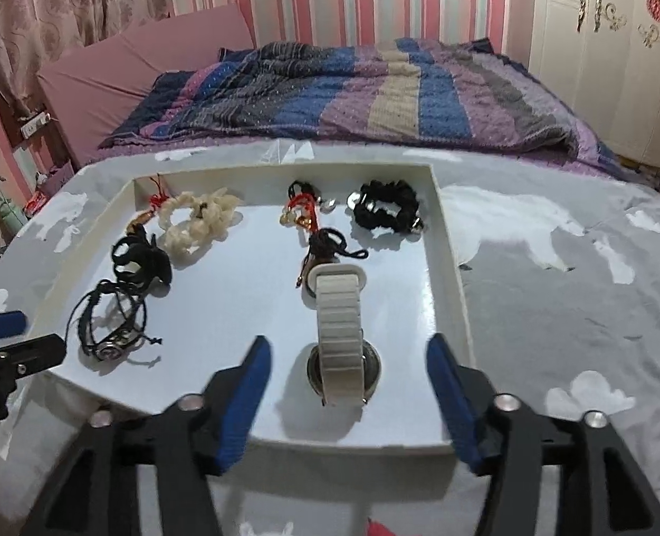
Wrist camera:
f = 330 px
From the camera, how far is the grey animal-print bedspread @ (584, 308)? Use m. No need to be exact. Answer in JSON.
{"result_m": 0.20}
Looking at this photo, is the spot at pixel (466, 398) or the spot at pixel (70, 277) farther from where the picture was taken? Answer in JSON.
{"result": "spot at pixel (70, 277)"}
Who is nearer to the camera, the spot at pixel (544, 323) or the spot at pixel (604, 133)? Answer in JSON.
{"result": "spot at pixel (544, 323)"}
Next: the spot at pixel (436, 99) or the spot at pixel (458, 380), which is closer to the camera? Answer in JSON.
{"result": "spot at pixel (458, 380)"}
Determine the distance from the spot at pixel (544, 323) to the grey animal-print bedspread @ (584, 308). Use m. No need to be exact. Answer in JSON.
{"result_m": 0.04}
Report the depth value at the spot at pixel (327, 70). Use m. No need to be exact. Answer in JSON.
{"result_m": 1.35}
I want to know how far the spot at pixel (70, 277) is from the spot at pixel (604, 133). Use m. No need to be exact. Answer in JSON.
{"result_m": 2.90}
